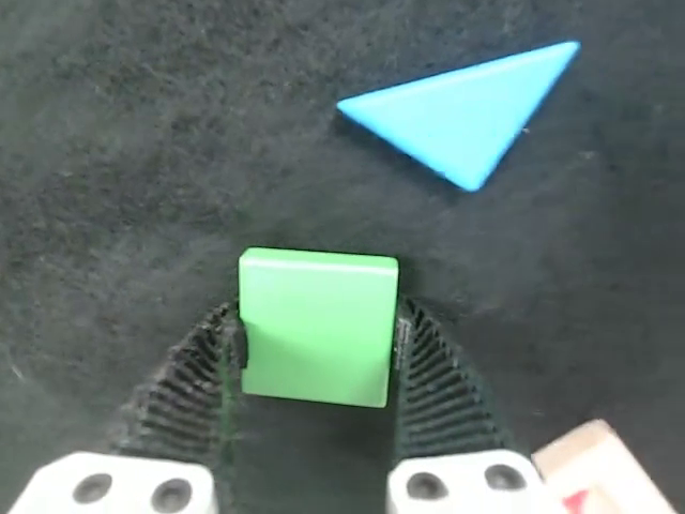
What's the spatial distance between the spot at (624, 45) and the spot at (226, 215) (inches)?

about 3.8 inches

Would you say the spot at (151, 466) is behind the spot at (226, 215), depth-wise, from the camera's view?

no

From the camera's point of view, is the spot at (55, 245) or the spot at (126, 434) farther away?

the spot at (55, 245)

